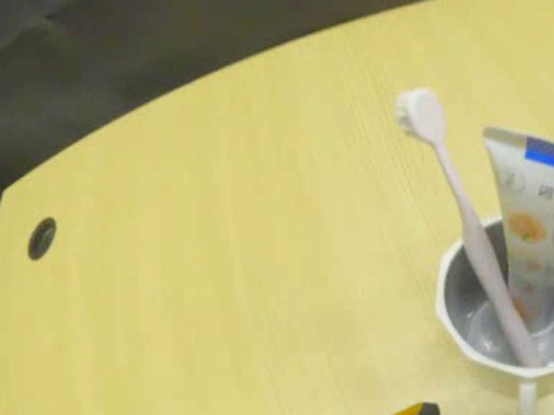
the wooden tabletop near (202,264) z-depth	0.374 m
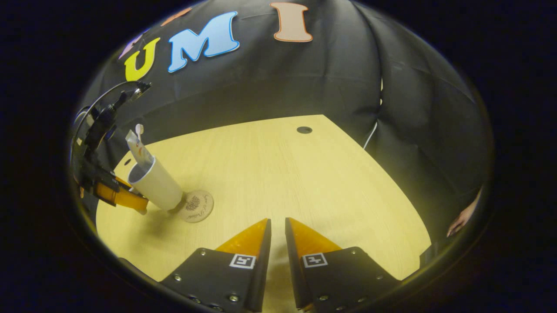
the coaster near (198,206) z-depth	0.260 m
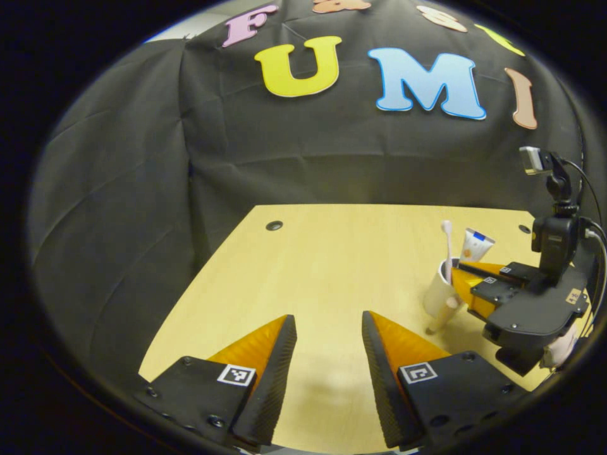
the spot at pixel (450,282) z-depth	0.226 m
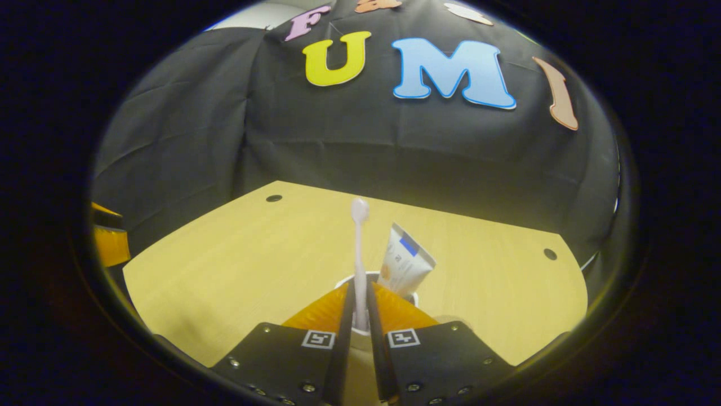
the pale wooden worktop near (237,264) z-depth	0.289 m
